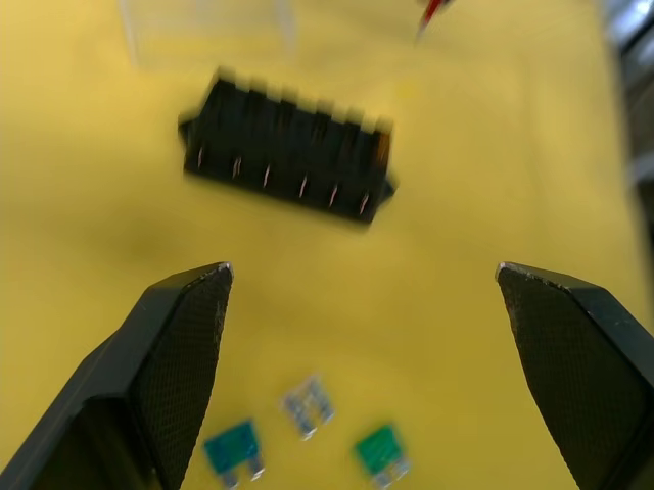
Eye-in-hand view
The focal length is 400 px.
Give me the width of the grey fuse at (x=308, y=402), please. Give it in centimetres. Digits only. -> 1.6
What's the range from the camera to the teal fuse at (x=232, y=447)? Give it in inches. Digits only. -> 5.5
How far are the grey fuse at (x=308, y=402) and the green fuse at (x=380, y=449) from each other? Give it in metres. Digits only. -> 0.033
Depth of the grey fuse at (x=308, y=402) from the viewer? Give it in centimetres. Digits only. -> 15.2
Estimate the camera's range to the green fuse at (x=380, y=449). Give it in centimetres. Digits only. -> 15.0
